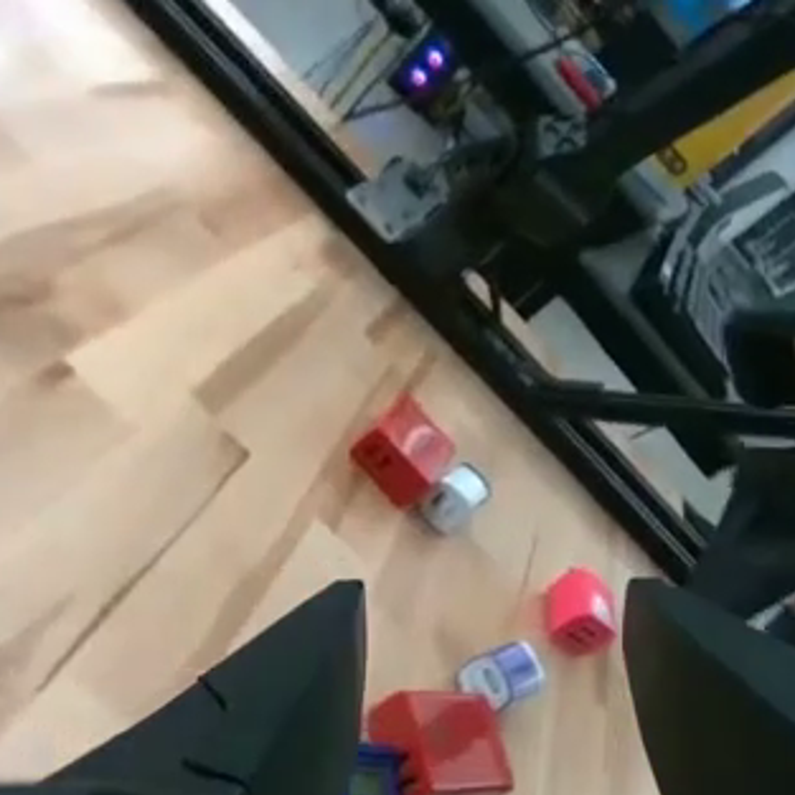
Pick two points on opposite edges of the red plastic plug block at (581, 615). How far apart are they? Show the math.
True span ≈ 5.1 cm
Endpoints: (581, 570), (581, 651)
Span in the image = 651 − 570 = 81 px
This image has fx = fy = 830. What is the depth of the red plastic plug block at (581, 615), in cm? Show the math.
Depth = focal length × true span / span in the image = 830 × 5.1 / 81 = 52.3 cm
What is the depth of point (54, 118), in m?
0.448
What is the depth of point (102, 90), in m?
0.499
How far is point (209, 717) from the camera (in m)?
0.067
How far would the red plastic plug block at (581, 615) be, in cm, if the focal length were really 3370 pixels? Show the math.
Depth = focal length × true span / span in the image = 3370 × 5.1 / 81 = 212.2 cm
